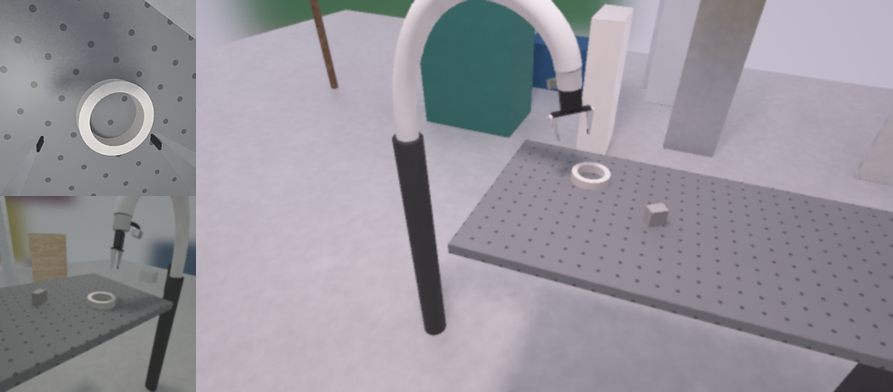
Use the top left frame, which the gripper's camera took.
<question>Estimate the camera's range to the roll of tape. Report lengths in centimeters.</question>
<answer>Around 25.1 cm</answer>
<question>Which way must you shift to be aligned with the roll of tape: left or right?</question>
<answer>Right</answer>
